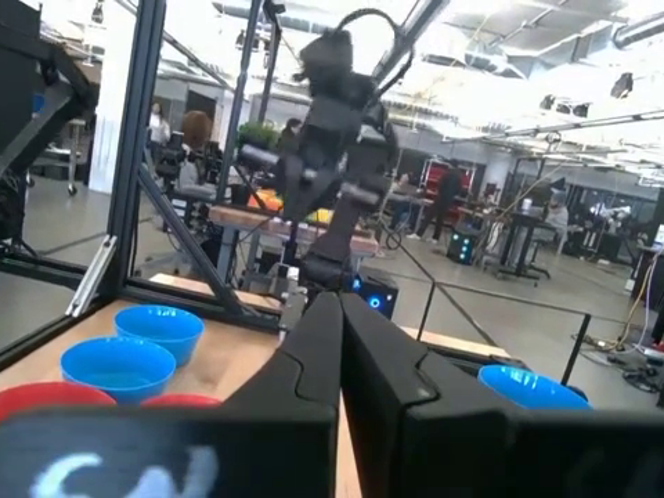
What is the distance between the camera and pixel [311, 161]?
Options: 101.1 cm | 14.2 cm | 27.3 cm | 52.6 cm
52.6 cm
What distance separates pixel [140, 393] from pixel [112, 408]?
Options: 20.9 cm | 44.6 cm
44.6 cm
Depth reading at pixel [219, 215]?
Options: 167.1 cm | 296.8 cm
167.1 cm
